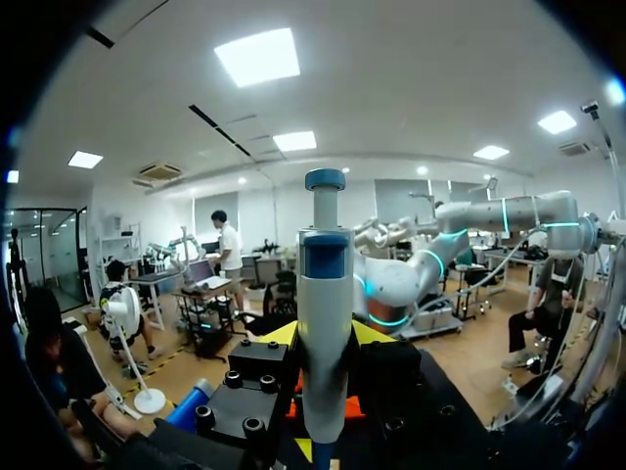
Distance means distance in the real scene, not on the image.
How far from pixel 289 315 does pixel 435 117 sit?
2.955 metres

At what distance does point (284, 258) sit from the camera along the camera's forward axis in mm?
4256

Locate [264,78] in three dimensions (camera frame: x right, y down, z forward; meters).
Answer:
(-0.502, -1.427, 1.307)

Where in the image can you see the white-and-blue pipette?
(326,332)

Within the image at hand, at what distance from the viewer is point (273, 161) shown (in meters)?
3.605

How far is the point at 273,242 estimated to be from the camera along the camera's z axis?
17.019 ft

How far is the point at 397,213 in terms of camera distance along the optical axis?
5176 millimetres

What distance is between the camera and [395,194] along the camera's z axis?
5159mm

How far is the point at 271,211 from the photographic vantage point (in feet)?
16.912

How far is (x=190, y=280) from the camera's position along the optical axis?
230.5 centimetres

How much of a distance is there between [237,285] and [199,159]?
7.312ft

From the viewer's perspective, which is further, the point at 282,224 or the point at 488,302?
the point at 282,224

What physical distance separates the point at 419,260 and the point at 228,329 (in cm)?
264.8

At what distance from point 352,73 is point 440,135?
1.947 meters

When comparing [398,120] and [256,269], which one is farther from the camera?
[256,269]

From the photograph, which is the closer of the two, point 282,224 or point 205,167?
point 205,167

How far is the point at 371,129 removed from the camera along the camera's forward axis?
8.540 feet

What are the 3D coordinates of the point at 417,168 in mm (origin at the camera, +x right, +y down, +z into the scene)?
(2125, -1722, 4140)
